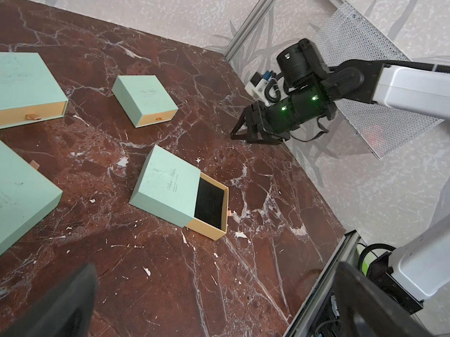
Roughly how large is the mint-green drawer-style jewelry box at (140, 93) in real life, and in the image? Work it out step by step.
Real span ~ 10.1 cm
Opposite edges: (129, 75), (159, 122)
Span in pixels = sqrt((159 - 129)**2 + (122 - 75)**2) = 56 px
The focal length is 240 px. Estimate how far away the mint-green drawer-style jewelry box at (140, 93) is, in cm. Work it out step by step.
Depth = focal length * real span / span in pixels = 240 * 10.1 / 56 = 43.3 cm
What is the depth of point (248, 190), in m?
0.532
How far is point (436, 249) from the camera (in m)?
0.350
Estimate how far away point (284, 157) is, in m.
0.730
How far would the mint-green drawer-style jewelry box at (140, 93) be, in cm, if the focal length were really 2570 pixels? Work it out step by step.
Depth = focal length * real span / span in pixels = 2570 * 10.1 / 56 = 463.5 cm
